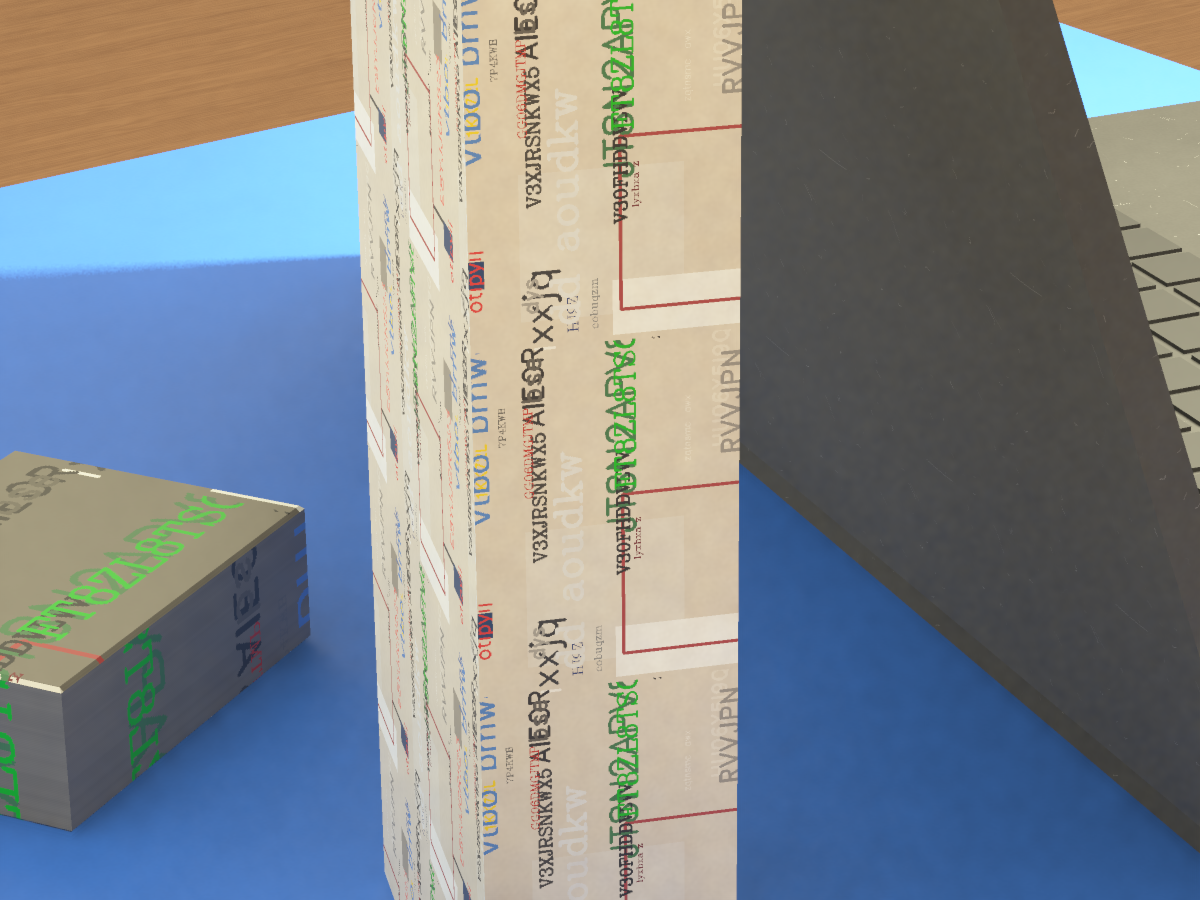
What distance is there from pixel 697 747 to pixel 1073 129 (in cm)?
10.6

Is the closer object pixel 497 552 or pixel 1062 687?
pixel 497 552

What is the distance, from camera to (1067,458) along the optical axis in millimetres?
578

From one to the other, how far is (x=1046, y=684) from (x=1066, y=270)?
13.4 centimetres

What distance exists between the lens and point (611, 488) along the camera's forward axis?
489 millimetres

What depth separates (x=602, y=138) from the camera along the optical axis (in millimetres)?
469

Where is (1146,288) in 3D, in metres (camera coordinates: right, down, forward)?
(0.129, -0.038, 0.834)

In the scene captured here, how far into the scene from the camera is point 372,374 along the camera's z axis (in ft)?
1.860

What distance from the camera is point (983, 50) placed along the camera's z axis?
1.713 ft

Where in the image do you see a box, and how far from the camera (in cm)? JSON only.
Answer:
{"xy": [129, 623], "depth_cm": 63.8}

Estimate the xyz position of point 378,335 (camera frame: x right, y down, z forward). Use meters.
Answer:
(-0.035, -0.018, 0.556)

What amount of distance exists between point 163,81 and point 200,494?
11.300 ft

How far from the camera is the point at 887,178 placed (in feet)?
1.936

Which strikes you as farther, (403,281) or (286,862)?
(286,862)

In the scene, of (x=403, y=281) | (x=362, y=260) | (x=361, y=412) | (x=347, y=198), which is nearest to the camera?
(x=403, y=281)

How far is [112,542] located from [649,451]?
208 mm

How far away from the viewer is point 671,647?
501 mm

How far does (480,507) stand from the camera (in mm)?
486
